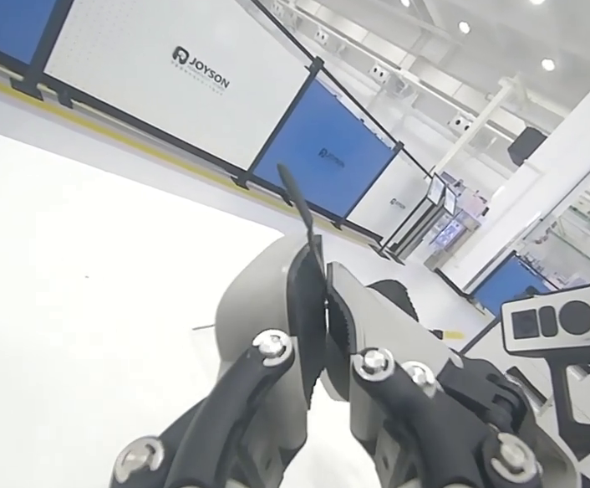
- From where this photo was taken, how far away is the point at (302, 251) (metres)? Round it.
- Somewhere near 0.12 m.
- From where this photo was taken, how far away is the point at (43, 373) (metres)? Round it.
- Somewhere near 0.25 m.
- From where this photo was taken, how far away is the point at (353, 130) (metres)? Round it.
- Somewhere near 2.89 m.
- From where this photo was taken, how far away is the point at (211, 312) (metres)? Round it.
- Somewhere near 0.42 m.
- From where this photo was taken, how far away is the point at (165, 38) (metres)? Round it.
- Somewhere near 1.99 m.
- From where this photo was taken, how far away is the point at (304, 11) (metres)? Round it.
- Somewhere near 5.64 m.
